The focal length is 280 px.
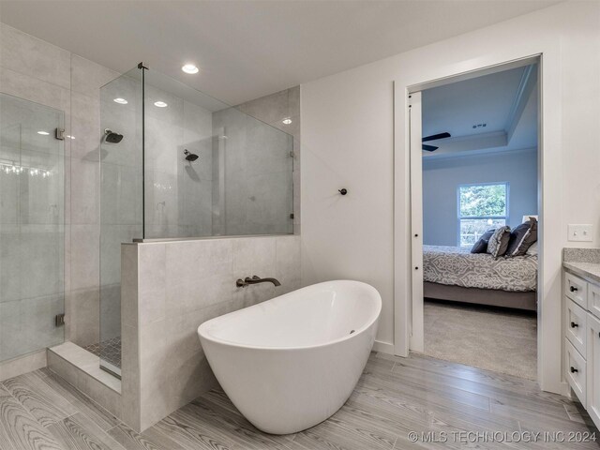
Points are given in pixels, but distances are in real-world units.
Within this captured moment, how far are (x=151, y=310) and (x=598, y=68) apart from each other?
9.72 ft

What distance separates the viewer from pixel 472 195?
19.4ft

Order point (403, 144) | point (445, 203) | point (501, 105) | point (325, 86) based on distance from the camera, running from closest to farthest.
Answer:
point (403, 144), point (325, 86), point (501, 105), point (445, 203)

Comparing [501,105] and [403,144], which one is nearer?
[403,144]

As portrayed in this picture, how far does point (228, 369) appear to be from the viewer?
1.26 metres

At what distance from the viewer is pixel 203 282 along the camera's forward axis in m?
1.74

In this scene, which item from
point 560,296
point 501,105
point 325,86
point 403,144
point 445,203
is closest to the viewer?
point 560,296

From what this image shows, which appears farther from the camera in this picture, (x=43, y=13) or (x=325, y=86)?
(x=325, y=86)

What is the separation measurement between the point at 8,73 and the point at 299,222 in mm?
2463

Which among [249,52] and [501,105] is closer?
[249,52]

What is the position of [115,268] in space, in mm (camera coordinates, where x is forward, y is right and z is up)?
(1898, -1262, -299)

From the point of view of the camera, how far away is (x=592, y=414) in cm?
131

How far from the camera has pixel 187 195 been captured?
2045 mm

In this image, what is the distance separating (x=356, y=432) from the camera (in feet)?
4.65

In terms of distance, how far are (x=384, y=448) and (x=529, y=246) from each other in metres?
3.18

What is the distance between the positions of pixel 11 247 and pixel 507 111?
18.7ft

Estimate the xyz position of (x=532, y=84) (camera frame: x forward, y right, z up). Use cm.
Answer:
(292, 246, 148)

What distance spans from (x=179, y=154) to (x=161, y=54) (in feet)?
3.14

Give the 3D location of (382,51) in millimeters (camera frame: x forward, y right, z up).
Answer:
(2266, 671, 1422)

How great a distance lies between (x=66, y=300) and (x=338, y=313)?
218cm

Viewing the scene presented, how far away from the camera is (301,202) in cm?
283

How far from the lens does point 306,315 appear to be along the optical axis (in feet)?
6.89

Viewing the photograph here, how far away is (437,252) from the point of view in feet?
12.4
